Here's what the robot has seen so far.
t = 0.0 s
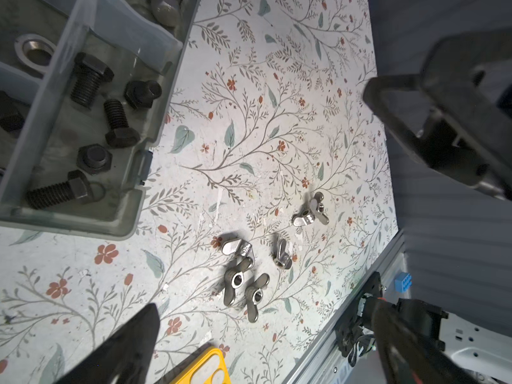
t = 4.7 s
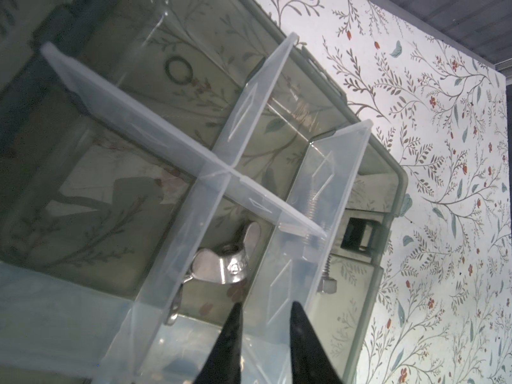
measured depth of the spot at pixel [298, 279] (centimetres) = 11.6
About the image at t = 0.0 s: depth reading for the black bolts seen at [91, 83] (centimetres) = 17.4
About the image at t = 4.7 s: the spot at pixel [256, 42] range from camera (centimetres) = 11.8
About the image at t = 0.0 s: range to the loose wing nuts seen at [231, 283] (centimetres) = 25.3
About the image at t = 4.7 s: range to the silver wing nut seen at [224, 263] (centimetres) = 12.3
